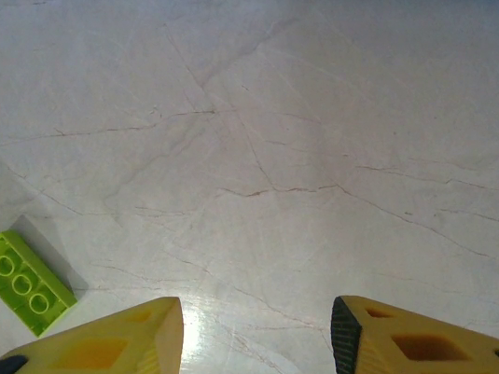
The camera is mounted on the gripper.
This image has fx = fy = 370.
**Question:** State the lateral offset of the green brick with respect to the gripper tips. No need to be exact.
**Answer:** 156 millimetres left

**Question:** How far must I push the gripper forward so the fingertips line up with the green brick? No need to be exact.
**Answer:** 114 millimetres

